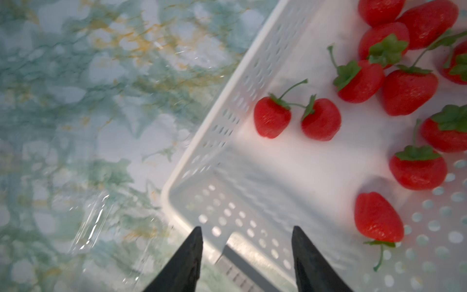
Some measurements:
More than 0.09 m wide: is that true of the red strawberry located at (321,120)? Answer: no
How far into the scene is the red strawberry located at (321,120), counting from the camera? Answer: approx. 0.161 m
